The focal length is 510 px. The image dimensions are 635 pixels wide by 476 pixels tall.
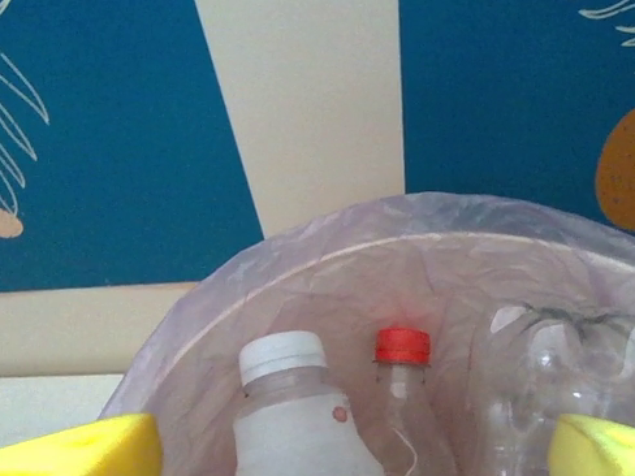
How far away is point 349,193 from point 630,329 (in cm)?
23.3

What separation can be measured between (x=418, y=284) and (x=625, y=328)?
9.9 centimetres

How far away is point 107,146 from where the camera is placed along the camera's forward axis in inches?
15.55

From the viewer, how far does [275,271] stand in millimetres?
235

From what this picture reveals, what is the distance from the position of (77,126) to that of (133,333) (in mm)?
250

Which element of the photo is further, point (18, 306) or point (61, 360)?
point (61, 360)

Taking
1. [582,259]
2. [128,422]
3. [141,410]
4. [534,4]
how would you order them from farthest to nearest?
[534,4] → [582,259] → [141,410] → [128,422]

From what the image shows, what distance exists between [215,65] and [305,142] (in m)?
0.081

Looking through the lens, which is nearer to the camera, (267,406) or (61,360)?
(267,406)

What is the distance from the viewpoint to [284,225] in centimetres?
43.7

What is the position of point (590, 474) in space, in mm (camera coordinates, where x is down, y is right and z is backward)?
(37, 42, -75)

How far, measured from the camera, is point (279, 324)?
0.816ft

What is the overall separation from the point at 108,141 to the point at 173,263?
0.130 meters

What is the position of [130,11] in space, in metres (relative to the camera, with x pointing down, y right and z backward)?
(-0.140, -0.115, -0.326)

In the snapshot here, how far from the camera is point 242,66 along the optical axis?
345 millimetres

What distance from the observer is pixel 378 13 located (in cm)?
31.5

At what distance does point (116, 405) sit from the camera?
0.629 ft

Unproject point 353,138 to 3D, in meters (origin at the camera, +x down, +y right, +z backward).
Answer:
(-0.072, 0.026, -0.375)

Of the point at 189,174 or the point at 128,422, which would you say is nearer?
the point at 128,422

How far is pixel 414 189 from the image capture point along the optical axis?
1.318 feet

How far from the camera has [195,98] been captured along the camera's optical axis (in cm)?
36.2

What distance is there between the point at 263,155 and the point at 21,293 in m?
0.307

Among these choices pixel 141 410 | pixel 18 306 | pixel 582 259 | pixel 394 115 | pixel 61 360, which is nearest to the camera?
pixel 141 410
